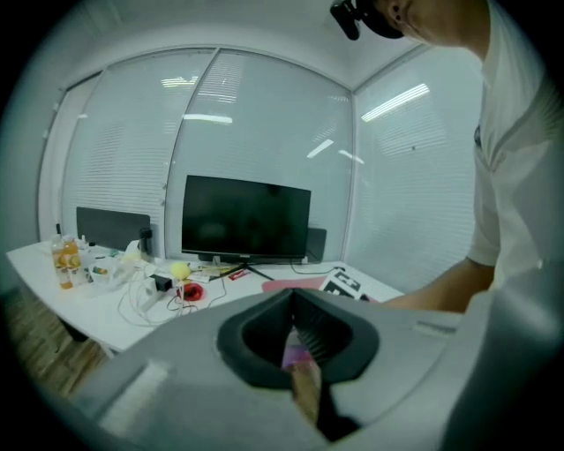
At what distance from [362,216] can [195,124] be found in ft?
4.33

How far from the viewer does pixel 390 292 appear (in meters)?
0.56

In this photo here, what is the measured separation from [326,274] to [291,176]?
2.209 ft

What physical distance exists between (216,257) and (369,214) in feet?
3.46

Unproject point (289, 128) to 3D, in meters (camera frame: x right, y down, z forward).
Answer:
(0.051, -0.677, 0.804)

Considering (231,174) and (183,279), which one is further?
(231,174)

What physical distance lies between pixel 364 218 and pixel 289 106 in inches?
39.54

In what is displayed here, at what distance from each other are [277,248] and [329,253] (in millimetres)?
538

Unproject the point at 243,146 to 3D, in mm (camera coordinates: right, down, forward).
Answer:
(-245, -495, 744)

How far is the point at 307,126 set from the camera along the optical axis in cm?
83.5

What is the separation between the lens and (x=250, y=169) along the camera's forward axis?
0.78 m

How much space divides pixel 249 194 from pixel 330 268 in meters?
0.72

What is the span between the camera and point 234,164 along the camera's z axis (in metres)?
0.75

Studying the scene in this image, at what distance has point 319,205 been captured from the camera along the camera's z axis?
3.092 ft

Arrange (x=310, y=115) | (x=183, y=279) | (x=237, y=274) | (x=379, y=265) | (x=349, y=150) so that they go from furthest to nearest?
(x=349, y=150) > (x=310, y=115) > (x=379, y=265) > (x=237, y=274) > (x=183, y=279)

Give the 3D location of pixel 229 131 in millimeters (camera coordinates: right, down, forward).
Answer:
(-331, -592, 706)

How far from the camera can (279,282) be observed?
639 millimetres

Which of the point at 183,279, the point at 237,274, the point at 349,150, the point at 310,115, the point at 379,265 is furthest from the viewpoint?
the point at 349,150

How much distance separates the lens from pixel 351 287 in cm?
21.1

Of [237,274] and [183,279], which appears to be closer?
[183,279]

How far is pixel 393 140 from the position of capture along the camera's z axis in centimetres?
63.9

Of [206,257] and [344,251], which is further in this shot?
[344,251]

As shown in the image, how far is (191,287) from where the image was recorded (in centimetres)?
45.7
